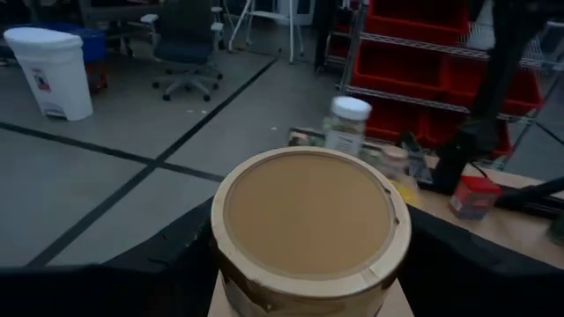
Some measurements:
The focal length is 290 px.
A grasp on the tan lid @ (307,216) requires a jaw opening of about 2.2 inches.
